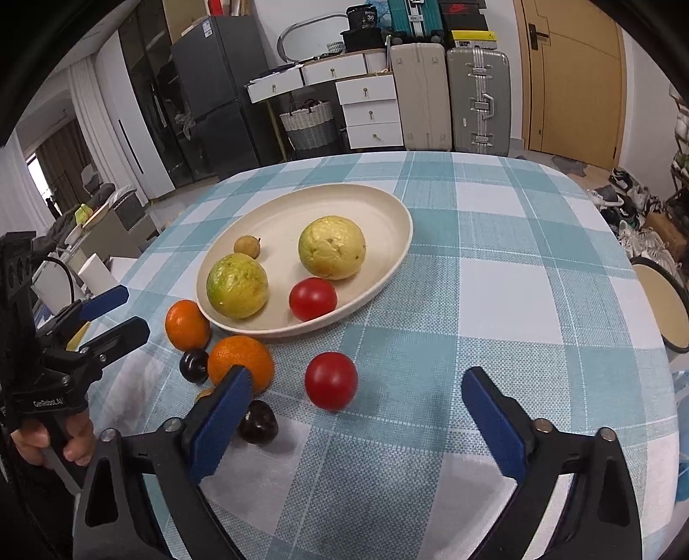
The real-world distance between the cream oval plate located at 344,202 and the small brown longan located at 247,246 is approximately 113 mm.
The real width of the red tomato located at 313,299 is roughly 31 mm.
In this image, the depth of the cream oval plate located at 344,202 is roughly 273 mm.
